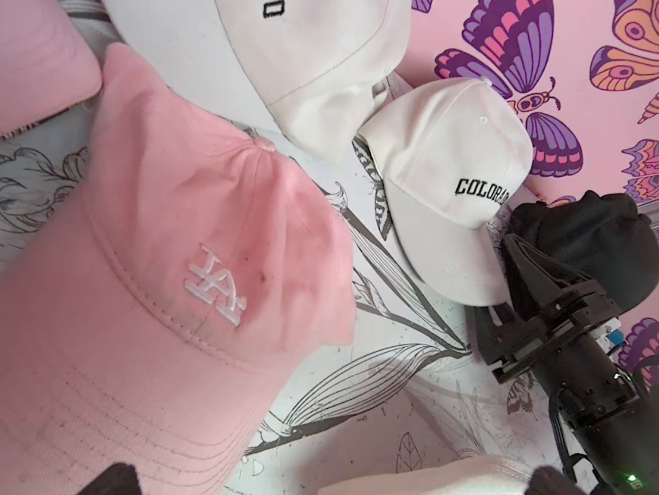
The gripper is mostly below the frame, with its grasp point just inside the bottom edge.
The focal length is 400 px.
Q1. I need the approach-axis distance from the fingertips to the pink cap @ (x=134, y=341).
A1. Around 2.6 inches

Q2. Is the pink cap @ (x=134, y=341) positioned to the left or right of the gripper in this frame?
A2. Left

